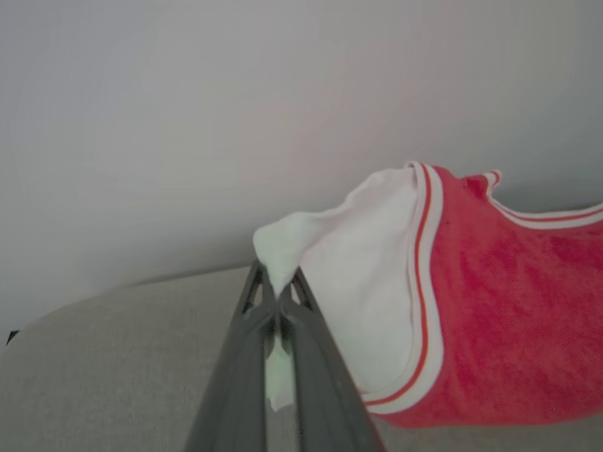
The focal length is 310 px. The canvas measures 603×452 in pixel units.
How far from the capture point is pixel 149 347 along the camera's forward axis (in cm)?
27.9

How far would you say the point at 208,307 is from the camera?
0.301m

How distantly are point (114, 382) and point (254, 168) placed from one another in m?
0.248

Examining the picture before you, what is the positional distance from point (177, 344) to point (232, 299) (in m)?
0.064

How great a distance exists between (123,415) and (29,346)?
0.155 metres

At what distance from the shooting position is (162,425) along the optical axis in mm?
237

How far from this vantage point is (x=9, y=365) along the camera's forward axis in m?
0.292

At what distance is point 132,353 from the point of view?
0.911 ft

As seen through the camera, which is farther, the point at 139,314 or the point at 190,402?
the point at 139,314

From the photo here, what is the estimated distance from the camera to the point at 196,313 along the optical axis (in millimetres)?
297

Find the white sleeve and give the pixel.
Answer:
[360, 269]

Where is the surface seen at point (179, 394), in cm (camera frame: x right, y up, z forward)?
(-10.1, -14.0, 25.0)

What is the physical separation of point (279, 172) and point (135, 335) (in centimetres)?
22.4

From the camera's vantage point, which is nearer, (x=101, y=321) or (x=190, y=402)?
(x=190, y=402)

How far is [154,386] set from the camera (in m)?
0.256

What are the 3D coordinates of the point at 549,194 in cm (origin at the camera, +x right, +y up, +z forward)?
(31.7, 4.1, 41.0)

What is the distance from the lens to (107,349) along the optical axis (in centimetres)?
28.3
